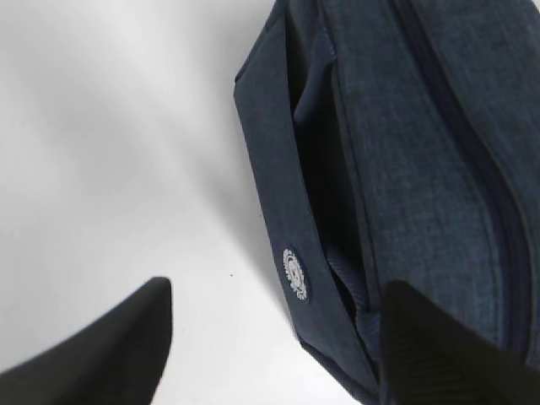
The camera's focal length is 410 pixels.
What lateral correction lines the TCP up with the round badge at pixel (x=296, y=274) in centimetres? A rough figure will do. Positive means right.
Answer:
+1
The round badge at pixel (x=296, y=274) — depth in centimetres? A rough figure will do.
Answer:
22
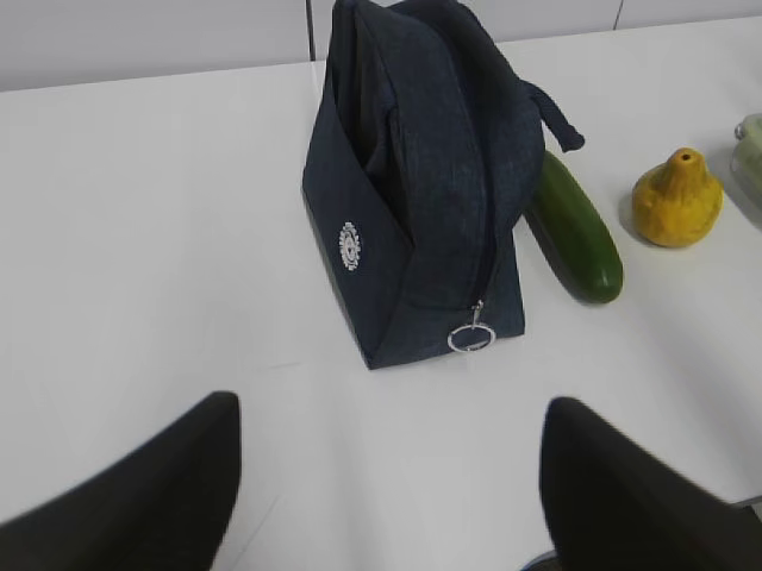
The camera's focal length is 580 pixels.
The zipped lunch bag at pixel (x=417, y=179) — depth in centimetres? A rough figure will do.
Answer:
29
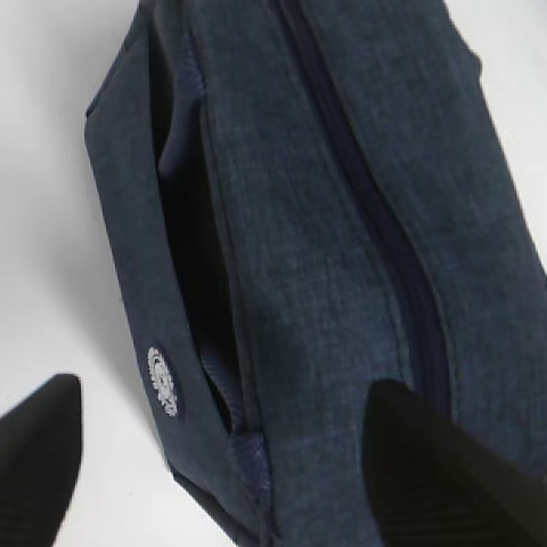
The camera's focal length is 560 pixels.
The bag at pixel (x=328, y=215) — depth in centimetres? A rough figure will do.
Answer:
14
